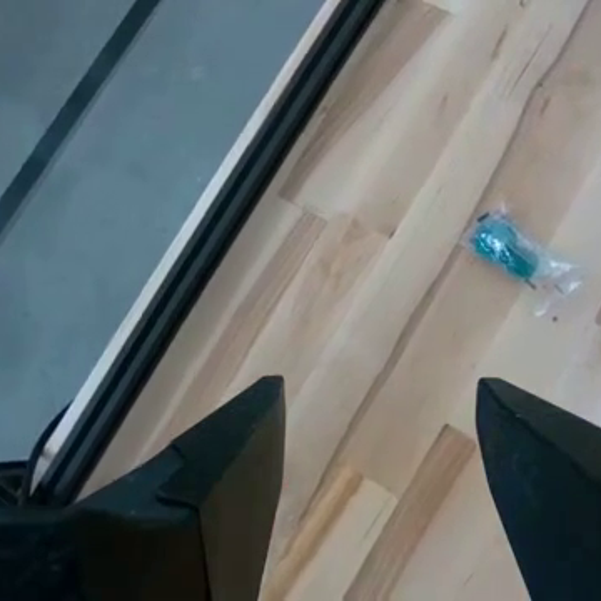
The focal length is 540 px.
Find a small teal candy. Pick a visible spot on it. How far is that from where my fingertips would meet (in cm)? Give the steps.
Where the fingertips would meet: pixel (383, 400), depth ≈ 11.0 cm
Small teal candy: pixel (498, 242), depth ≈ 33.1 cm
Forward = object depth - fingertip depth = 33.1 - 11.0 = 22.1 cm
Right of the fingertips ≈ 9.1 cm
Down from the fingertips ≈ -5.7 cm
Distance = √(forward² + right² + down²) = √(22.1² + 9.1² + (-5.7)²) = 24.6 cm
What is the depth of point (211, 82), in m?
1.419
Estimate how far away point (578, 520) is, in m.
0.070
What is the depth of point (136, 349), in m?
0.364
